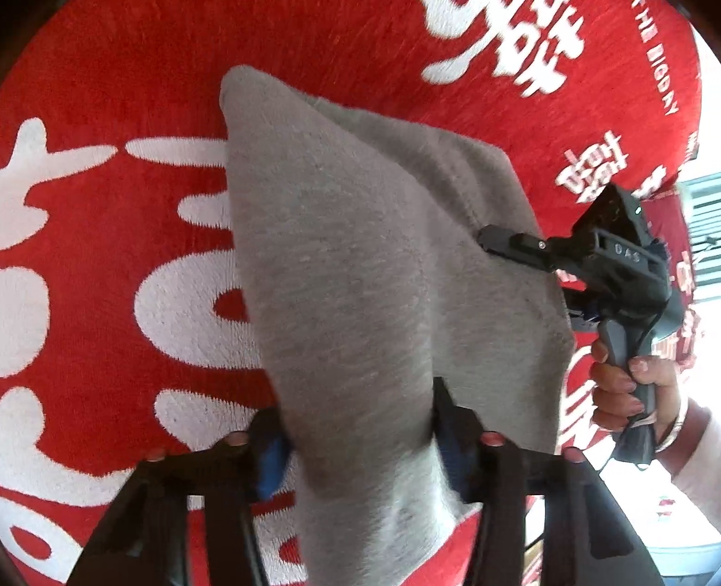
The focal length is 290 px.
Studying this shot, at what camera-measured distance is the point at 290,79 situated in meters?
0.135

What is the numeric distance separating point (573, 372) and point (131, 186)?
47.2 cm

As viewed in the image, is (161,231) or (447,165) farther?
(447,165)

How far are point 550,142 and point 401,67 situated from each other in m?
0.210

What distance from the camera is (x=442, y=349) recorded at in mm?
133

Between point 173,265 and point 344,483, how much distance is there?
116 millimetres

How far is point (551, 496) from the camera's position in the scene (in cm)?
5.3

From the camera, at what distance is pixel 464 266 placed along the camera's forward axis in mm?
147

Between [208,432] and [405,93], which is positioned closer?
[208,432]

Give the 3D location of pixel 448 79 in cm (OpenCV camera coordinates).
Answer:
(6.0, -15.0, 15.3)

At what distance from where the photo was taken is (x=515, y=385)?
0.138 m

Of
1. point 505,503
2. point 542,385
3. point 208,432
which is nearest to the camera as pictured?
point 505,503

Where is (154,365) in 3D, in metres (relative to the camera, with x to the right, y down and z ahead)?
(-0.087, 0.029, 0.096)

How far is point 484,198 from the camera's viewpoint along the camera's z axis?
16.6cm

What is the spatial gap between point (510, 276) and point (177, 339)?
17.5 cm

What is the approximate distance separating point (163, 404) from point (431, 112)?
24.6cm

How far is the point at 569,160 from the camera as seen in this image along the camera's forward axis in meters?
0.269

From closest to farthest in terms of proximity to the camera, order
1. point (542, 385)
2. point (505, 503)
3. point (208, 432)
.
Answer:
point (505, 503) → point (208, 432) → point (542, 385)

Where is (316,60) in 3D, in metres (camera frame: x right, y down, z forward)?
(-0.026, -0.137, 0.127)

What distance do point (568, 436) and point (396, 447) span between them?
13.84 inches

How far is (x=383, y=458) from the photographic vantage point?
0.087 meters

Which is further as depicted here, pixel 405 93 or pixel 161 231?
pixel 405 93

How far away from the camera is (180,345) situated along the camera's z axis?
0.104 meters
